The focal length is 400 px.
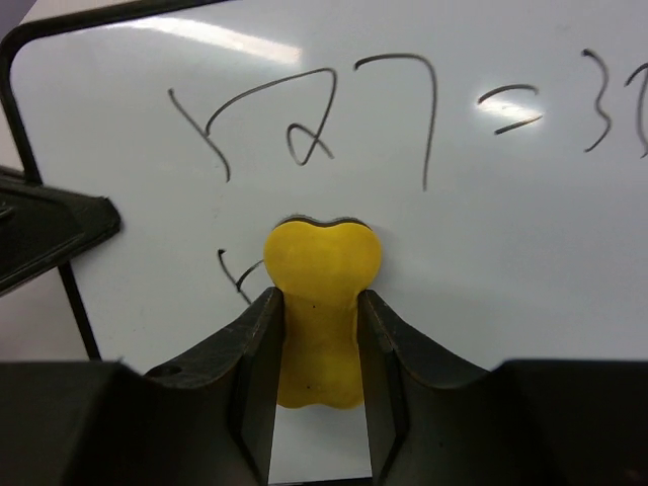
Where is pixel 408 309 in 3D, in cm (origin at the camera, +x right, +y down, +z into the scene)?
(3.4, 2.7, 15.6)

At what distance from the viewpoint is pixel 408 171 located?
140 millimetres

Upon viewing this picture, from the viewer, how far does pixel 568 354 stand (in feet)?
0.514

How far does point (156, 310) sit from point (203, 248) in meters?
0.033

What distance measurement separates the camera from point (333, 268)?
0.134m

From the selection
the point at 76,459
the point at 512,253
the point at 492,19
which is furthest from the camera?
the point at 512,253

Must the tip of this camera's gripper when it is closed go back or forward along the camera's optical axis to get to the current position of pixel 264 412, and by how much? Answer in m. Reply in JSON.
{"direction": "back", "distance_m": 0.055}

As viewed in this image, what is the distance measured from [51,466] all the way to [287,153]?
12.0cm

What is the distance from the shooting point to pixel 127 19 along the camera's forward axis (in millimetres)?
127

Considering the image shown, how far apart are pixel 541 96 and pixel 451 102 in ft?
0.099

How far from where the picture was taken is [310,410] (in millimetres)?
170

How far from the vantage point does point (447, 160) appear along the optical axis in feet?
0.457

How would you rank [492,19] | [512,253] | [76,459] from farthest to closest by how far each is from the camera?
[512,253]
[492,19]
[76,459]

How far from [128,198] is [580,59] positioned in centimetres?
16.1

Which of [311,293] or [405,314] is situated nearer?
[311,293]

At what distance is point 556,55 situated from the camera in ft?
0.422

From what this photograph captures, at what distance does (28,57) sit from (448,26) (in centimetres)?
13.8

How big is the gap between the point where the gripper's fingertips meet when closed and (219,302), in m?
0.038

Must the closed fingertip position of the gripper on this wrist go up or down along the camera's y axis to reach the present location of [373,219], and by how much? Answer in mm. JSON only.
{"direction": "up", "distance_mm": 27}

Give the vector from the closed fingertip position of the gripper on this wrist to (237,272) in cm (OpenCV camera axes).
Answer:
(-2.9, -0.7, 0.3)

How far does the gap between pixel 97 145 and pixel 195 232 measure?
0.148 ft

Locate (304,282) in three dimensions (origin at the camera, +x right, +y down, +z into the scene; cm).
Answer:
(-0.6, 1.4, 13.5)

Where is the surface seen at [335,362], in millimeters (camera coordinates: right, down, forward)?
(5, 42, 139)

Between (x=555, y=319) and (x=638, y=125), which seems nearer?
(x=638, y=125)

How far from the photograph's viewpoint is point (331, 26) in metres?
0.128

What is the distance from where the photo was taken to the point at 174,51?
0.130m
